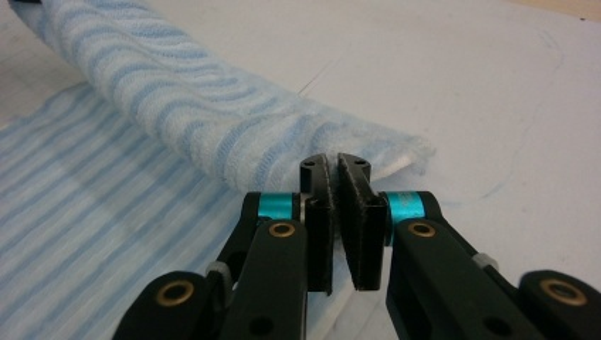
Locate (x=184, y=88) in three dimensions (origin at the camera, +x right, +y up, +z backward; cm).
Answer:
(-6.9, 4.9, -18.5)

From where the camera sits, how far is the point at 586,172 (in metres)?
0.159

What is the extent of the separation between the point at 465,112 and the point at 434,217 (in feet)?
0.453

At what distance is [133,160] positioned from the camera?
0.630 feet

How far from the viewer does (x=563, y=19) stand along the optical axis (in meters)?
0.229

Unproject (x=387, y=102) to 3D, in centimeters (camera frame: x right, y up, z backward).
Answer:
(5.7, 4.3, -20.0)

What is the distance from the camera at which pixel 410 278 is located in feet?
0.205

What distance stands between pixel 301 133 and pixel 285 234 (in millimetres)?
99

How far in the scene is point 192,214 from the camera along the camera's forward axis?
0.548 ft

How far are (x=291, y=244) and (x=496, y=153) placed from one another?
15.6 cm

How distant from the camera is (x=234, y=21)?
0.890 feet

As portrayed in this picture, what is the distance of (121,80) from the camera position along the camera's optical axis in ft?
0.580

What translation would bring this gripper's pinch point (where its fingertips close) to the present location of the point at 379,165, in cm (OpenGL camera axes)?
(3.2, 0.9, -4.9)

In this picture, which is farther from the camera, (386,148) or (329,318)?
(386,148)

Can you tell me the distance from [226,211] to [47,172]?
125mm

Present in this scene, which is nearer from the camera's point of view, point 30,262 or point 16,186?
point 30,262

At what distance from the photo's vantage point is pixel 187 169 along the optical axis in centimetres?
18.4

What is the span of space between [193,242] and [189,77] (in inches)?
4.84

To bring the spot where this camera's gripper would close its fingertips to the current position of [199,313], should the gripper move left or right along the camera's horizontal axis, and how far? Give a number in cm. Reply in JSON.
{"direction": "left", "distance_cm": 2.5}

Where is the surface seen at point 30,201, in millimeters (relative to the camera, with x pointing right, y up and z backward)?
(-160, -19, -182)

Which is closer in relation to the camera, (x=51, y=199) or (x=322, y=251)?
(x=322, y=251)

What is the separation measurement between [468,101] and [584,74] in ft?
0.256

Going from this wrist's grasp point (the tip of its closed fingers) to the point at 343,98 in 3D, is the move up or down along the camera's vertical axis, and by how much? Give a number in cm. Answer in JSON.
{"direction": "up", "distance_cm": 5.4}

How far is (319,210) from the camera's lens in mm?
76

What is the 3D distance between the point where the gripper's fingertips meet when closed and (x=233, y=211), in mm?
71

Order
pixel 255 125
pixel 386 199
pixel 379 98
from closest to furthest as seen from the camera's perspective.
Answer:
pixel 386 199 → pixel 255 125 → pixel 379 98

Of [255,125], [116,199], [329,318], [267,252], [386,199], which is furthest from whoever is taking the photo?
[116,199]
